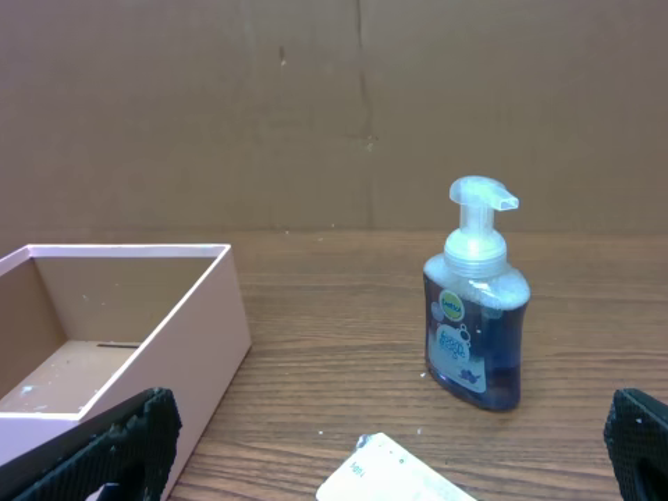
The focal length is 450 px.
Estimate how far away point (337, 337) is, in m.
0.424
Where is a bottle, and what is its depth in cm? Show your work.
Position in the image: (475, 285)
Opposite edges: (476, 177), (476, 405)
Size in the image = 405 − 177 = 228 px
True size ≈ 16.8 cm
Depth = focal length × true size ÷ size in the image = 450 × 16.8 ÷ 228 = 33.2 cm
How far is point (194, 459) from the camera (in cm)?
30.7
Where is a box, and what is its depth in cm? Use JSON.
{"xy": [85, 324], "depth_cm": 42.6}
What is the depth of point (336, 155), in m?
0.595
